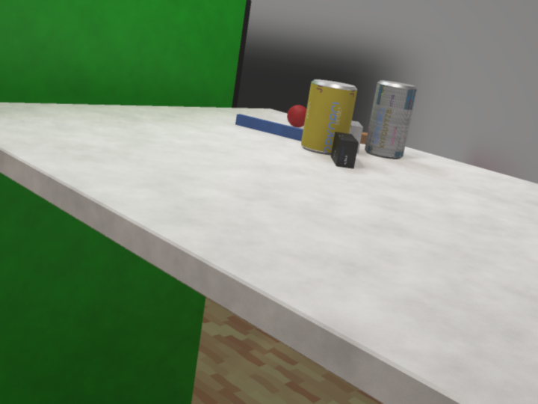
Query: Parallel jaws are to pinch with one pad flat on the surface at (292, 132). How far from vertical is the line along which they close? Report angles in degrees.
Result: 89°.
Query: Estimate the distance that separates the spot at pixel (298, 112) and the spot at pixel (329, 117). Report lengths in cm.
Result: 23.6 centimeters.
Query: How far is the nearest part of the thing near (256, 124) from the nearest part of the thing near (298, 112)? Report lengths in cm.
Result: 9.9 centimeters.
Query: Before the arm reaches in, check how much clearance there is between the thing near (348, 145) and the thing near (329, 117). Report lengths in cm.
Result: 1.1 centimeters.
